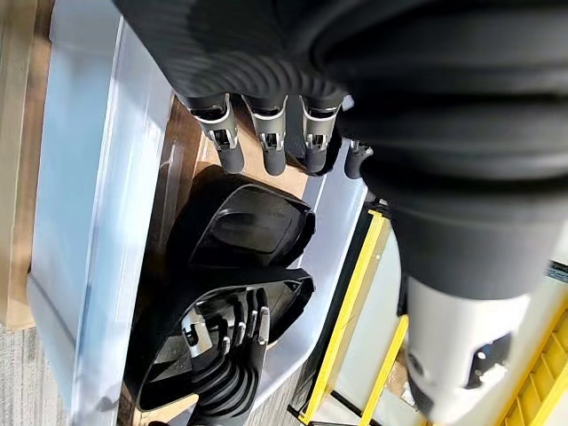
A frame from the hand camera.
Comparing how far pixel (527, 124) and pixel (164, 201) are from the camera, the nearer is pixel (527, 124).
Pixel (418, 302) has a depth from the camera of 65 mm.
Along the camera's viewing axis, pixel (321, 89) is 89 mm out.
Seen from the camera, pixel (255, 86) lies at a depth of 89 mm.
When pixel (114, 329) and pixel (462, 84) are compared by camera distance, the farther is pixel (114, 329).
